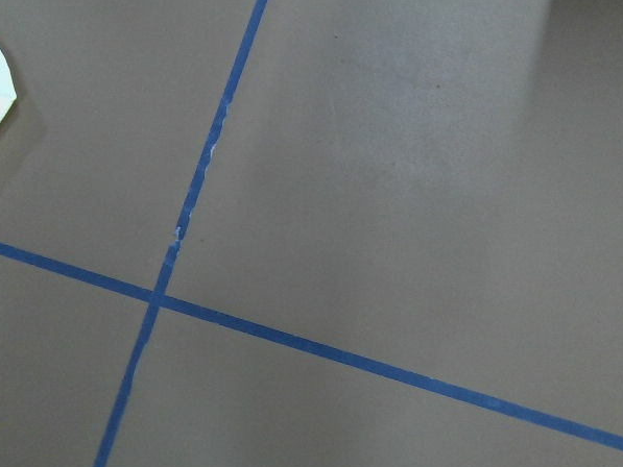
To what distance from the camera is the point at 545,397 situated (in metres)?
0.377

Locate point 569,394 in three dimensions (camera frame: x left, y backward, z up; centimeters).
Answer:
(-20.1, -37.6, -12.6)

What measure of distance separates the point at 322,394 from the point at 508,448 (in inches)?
5.83

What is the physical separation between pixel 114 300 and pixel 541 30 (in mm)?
435

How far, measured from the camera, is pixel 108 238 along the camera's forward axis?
410 millimetres

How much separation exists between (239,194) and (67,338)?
185 millimetres

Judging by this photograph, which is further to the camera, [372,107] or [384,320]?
[372,107]

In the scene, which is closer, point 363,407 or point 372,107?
point 363,407

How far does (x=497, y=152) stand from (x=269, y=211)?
19.8 centimetres

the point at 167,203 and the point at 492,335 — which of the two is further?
the point at 167,203

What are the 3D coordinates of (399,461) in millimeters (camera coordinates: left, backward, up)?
(-68, -375, -176)

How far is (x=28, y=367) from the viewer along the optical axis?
0.396 meters

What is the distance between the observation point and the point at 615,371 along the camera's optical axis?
1.238 ft

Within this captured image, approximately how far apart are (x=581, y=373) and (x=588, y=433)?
4.4 cm

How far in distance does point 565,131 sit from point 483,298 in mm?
159

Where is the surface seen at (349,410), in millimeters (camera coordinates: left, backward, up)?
(-30, -382, -140)

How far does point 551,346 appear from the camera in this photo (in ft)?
1.254

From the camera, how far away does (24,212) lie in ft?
1.368

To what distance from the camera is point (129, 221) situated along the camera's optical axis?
41.2 cm

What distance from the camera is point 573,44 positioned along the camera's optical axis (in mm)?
419

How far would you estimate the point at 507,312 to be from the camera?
387 mm
